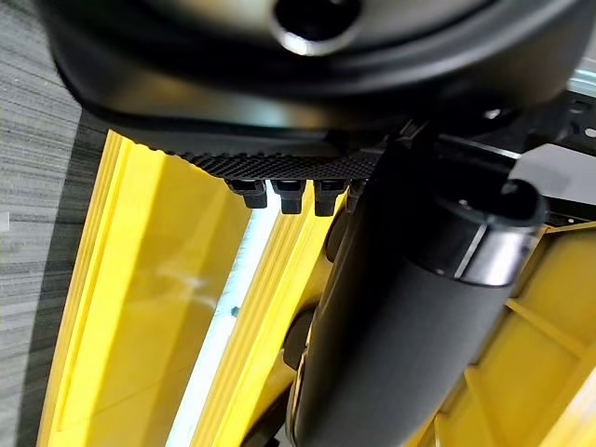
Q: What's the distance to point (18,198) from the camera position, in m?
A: 0.58 meters
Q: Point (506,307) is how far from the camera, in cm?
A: 57 centimeters
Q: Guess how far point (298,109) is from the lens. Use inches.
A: 2 inches
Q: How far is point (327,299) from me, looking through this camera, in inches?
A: 3 inches
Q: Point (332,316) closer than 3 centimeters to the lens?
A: No
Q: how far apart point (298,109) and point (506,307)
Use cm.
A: 67 centimeters
